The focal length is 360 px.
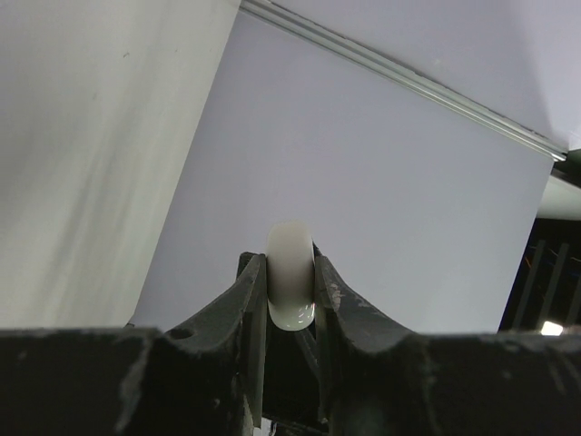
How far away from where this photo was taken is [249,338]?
81mm

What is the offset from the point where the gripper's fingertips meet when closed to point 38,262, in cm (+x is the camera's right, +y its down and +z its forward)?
(-12.3, 0.3, 2.1)

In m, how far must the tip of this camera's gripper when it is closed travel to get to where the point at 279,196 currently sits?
0.64

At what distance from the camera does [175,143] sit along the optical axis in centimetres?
47.6

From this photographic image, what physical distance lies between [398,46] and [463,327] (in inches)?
28.03

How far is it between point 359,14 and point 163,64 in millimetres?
559

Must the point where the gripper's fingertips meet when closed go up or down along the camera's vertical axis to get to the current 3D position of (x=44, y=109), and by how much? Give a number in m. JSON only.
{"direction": "up", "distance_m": 0.059}

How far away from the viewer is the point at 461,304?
3.010 feet

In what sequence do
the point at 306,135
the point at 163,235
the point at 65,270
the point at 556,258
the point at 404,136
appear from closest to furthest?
the point at 65,270 < the point at 163,235 < the point at 306,135 < the point at 404,136 < the point at 556,258

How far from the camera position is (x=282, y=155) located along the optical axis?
78.6 cm

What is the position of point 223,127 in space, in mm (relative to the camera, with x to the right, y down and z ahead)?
(-154, -191, 753)

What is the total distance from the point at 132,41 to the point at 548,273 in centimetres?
263.4

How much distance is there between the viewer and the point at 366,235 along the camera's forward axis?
0.84m

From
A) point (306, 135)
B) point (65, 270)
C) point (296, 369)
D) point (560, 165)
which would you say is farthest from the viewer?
point (560, 165)

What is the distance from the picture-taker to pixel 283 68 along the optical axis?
0.78 m

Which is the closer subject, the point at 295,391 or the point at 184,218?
the point at 295,391

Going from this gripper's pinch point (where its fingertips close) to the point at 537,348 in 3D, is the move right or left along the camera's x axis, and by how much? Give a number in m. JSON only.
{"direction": "right", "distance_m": 0.026}

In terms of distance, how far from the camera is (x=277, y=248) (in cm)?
14.5

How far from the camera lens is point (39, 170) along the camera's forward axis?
14.2 cm

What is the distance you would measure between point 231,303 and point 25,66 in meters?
0.10

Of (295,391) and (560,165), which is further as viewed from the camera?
(560,165)

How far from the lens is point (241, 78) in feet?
2.48

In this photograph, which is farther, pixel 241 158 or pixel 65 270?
pixel 241 158

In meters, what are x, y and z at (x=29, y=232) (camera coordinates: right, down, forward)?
(-0.115, 0.007, 0.151)

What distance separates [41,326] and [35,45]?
0.526 ft

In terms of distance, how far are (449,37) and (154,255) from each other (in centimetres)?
73.2

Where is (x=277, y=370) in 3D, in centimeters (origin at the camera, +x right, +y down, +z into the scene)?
(-1.0, 8.4, 19.5)
